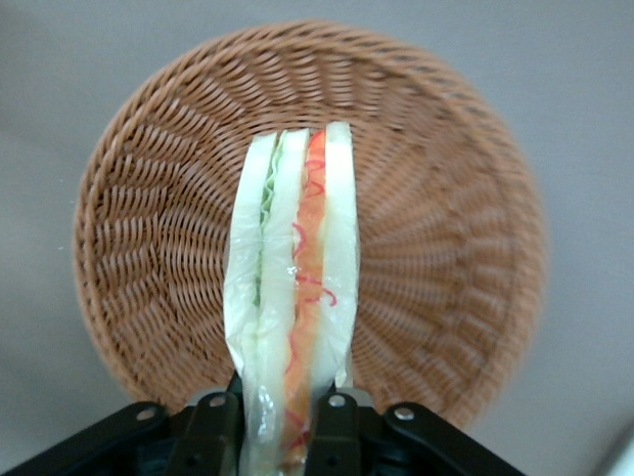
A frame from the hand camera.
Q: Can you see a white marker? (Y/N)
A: N
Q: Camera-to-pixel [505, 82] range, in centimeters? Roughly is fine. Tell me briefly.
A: Around 27 cm.
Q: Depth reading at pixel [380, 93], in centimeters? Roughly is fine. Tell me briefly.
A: Depth: 24 cm.
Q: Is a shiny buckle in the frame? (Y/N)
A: N
